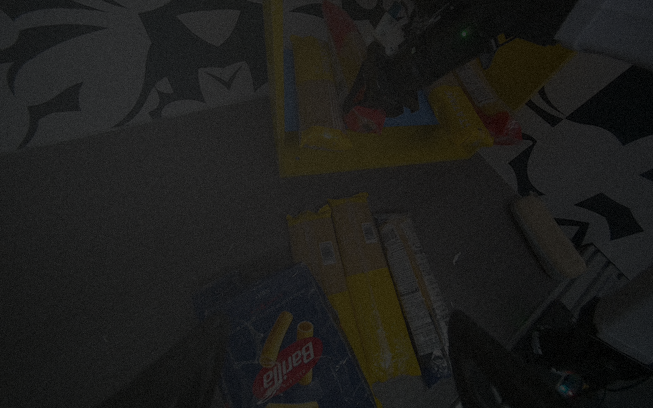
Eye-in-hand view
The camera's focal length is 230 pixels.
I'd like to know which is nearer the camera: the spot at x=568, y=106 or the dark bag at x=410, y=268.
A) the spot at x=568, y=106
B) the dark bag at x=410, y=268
B)
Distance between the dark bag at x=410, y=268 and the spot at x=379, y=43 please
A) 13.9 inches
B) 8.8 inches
A)
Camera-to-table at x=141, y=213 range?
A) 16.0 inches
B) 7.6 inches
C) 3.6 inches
A)
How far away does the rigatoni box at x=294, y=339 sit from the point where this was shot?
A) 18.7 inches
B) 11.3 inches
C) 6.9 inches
B)
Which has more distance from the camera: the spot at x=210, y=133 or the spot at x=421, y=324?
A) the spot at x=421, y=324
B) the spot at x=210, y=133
B)
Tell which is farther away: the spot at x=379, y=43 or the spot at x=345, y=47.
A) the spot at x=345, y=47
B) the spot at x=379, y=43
A)
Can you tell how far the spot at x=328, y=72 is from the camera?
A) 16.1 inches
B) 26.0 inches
A)
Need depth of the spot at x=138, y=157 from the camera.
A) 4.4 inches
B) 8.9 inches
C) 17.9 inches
C)
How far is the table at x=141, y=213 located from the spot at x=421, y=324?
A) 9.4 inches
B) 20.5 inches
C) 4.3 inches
B)
